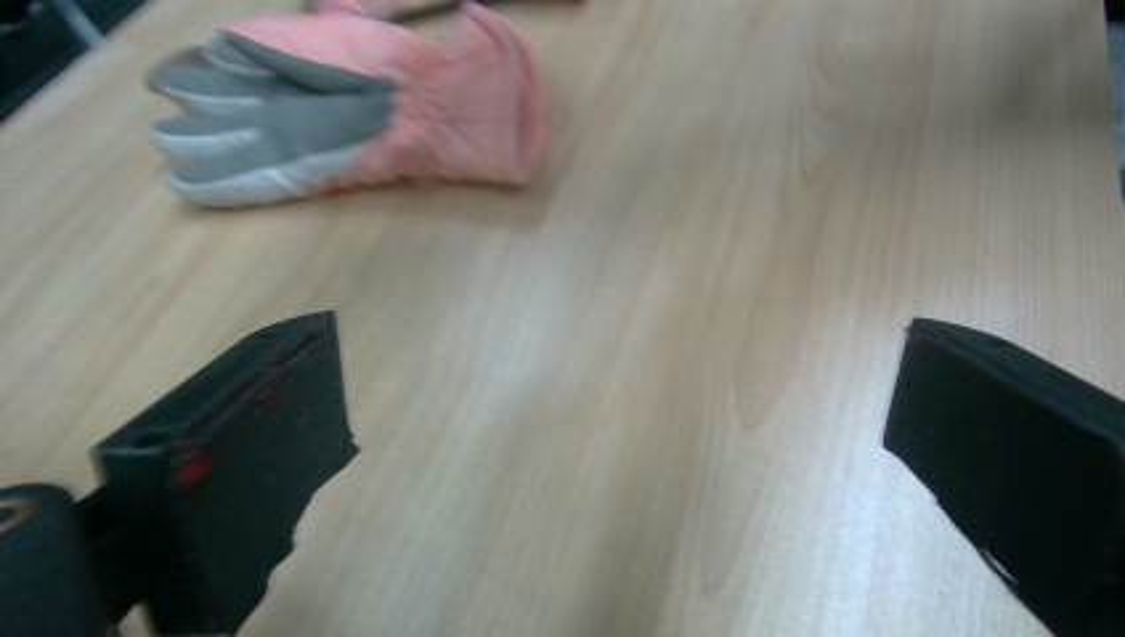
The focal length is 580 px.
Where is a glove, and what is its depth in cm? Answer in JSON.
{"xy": [338, 104], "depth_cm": 27.5}
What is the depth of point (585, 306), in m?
0.24
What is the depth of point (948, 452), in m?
0.08
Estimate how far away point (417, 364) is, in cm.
23.8
